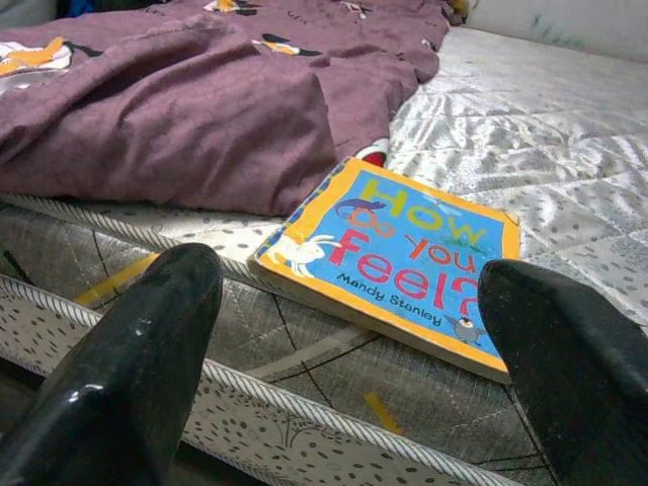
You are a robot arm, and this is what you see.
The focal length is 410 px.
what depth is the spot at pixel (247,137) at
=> It's 0.306 m away.
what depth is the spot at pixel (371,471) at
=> It's 0.284 m away.
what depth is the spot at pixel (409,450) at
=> It's 0.257 m away.
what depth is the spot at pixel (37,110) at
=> It's 0.259 m away.
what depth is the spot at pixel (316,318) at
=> It's 0.256 m away.
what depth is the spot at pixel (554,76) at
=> It's 0.884 m away.
